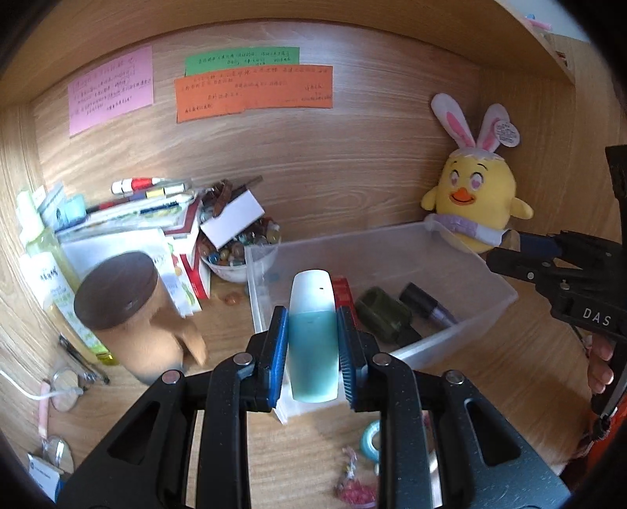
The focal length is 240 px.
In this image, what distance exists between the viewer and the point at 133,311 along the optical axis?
0.133 m

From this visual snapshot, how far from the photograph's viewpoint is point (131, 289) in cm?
14.2

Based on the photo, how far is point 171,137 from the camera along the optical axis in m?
0.246

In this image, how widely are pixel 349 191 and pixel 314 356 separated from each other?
0.318m

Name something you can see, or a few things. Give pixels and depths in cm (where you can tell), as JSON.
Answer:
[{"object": "clear plastic bin", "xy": [462, 250]}, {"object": "purple tube", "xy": [428, 305], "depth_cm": 24.5}, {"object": "white cap", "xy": [312, 291], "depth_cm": 12.0}, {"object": "brown-lidded jar", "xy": [126, 309], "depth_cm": 12.9}]

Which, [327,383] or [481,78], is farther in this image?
[481,78]

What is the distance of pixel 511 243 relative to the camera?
0.148 m

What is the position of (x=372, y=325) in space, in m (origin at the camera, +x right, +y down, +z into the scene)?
(0.057, 0.070, 0.221)

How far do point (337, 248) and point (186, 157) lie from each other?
22.9 cm

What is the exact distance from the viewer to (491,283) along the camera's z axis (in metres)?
0.219

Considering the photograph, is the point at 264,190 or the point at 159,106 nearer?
the point at 159,106

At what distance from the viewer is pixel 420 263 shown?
1.101 ft

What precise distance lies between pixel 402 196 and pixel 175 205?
36.7cm

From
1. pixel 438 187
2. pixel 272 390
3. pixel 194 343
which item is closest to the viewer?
pixel 272 390

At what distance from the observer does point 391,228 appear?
28.5 cm

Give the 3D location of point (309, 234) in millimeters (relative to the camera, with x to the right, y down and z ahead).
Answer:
(-6, -31, 394)

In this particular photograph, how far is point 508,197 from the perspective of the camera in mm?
277

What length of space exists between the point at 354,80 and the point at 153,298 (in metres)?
0.352
